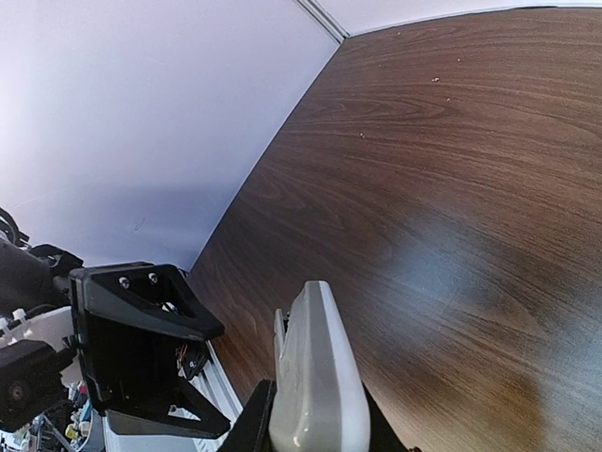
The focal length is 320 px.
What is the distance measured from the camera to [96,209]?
582 millimetres

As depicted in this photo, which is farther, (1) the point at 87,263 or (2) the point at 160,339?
(1) the point at 87,263

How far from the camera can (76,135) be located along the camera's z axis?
1.701 ft

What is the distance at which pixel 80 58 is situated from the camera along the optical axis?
473mm

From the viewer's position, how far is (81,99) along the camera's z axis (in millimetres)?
502

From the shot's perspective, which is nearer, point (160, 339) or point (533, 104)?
point (160, 339)

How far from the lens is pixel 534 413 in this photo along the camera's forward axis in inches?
6.34

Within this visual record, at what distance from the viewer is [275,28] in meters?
0.665

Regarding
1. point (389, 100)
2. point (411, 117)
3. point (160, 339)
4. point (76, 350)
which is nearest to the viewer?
point (76, 350)

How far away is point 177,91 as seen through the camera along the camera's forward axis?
0.602 m

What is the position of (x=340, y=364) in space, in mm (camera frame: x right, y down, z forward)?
(9, 34, 72)

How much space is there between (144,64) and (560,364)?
0.778 metres

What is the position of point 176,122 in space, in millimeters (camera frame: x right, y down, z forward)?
(-276, -216, 620)

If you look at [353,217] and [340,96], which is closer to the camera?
[353,217]

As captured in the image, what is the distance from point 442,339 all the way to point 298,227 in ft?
0.896

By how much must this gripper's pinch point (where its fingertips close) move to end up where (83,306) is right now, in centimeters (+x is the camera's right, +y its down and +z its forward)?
(-12.4, -0.9, 5.1)

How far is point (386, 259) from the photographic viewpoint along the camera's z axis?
0.331 m

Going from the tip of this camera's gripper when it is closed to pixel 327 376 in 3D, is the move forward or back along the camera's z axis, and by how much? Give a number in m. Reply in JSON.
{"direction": "back", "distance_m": 0.026}

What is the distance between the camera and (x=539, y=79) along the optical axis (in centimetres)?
27.4

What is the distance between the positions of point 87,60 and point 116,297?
613 mm

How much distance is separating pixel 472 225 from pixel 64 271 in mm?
381

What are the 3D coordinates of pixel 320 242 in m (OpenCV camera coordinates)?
(0.019, 0.024, 0.419)

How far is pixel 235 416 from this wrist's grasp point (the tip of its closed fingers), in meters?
0.356

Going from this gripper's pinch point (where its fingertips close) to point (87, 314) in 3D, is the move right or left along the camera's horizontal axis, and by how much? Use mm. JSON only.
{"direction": "left", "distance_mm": 123}

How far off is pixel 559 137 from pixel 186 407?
0.387 meters

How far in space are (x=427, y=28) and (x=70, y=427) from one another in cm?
236.8

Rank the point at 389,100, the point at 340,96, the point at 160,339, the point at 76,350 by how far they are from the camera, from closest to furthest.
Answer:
the point at 76,350, the point at 160,339, the point at 389,100, the point at 340,96
